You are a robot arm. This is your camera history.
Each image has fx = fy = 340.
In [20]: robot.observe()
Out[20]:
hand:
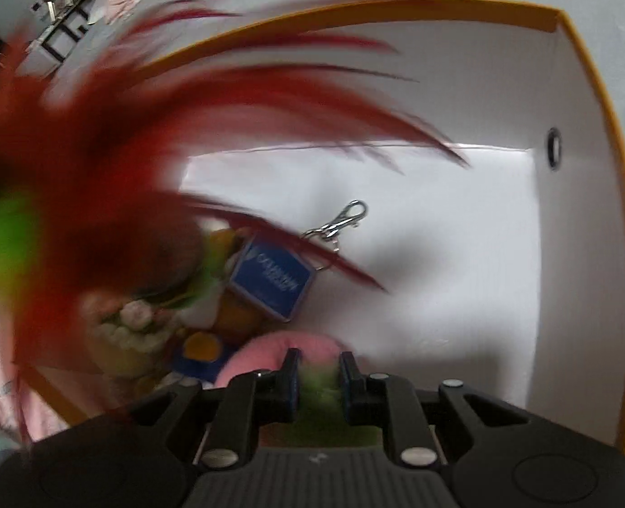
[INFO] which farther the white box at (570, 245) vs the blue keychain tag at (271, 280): blue keychain tag
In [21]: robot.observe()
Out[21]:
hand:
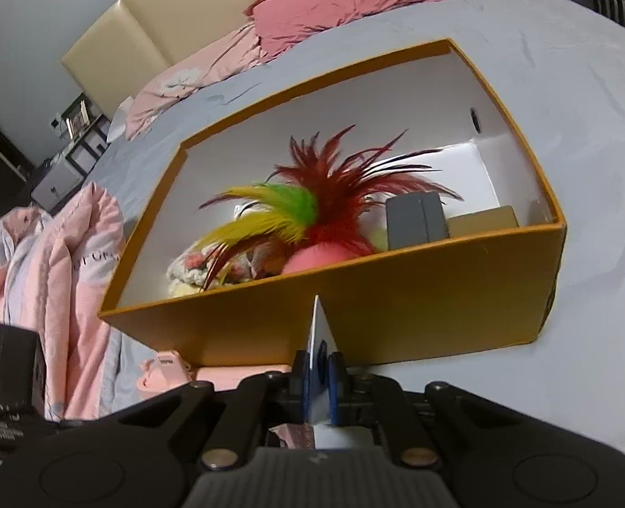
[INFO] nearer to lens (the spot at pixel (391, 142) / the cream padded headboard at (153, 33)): spot at pixel (391, 142)
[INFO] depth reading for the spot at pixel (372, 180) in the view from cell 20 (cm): 22.5
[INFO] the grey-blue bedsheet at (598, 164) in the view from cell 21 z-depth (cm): 23.1
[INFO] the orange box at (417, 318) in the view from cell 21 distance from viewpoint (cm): 16.7
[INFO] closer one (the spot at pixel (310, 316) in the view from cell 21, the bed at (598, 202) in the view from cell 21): spot at pixel (310, 316) in the view from cell 21
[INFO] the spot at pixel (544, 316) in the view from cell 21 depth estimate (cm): 15.7
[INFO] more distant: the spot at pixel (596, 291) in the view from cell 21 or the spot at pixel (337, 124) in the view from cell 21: spot at pixel (337, 124) in the view from cell 21
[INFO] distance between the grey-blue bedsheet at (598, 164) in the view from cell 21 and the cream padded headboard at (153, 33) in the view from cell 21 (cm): 151.7
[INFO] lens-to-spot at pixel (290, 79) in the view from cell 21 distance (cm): 66.3
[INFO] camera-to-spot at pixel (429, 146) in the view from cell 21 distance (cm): 32.2
